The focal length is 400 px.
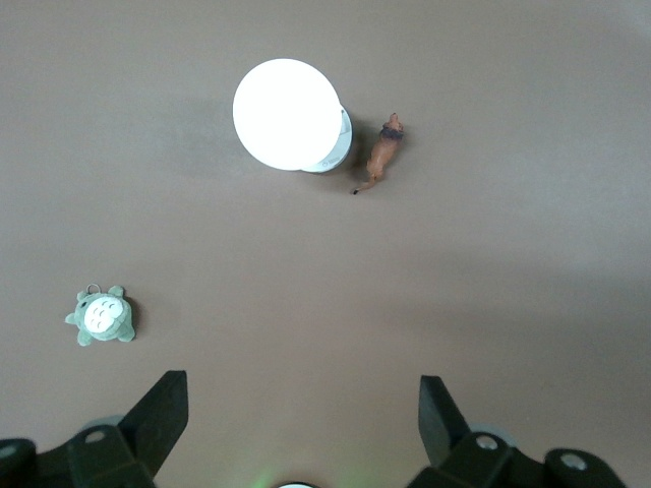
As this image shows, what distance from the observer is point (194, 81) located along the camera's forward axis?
633 millimetres

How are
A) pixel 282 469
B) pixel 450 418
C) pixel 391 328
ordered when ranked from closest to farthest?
pixel 450 418
pixel 391 328
pixel 282 469

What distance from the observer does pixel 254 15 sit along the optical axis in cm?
61.3

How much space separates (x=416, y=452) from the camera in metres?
0.703

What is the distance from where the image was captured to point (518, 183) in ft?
2.056

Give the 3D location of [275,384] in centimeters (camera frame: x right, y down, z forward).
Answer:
(-9.5, 24.3, 70.0)

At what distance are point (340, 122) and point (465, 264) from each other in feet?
1.135

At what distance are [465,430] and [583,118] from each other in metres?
0.658

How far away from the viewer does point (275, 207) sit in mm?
655

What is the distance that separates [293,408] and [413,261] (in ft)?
1.107

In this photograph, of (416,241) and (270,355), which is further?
(270,355)

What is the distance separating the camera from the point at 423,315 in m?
0.666

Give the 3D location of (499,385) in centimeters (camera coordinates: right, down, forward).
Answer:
(29.6, 23.8, 67.7)

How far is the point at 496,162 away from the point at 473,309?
0.800 feet

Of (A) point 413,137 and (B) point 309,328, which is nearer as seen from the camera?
(A) point 413,137

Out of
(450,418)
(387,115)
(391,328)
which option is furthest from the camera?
(391,328)

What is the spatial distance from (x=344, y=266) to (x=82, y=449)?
57.0 centimetres

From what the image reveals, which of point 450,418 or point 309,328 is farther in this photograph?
point 309,328

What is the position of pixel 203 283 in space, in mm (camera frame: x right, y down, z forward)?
(-216, 60, 681)

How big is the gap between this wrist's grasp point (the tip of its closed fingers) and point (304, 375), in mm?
555

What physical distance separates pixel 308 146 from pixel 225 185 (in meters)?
0.273

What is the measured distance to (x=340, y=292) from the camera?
66.9 cm

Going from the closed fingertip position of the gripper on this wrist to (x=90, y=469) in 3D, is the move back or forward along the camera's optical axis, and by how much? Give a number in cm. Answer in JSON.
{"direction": "back", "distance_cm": 7.2}

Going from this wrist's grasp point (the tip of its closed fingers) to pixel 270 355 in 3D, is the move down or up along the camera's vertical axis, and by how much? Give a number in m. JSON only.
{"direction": "down", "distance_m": 0.126}

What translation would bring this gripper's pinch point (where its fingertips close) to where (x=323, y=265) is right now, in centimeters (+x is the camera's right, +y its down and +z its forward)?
(0.2, -3.3, 50.0)

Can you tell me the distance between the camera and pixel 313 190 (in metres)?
0.648

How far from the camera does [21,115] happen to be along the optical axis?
25.84 inches
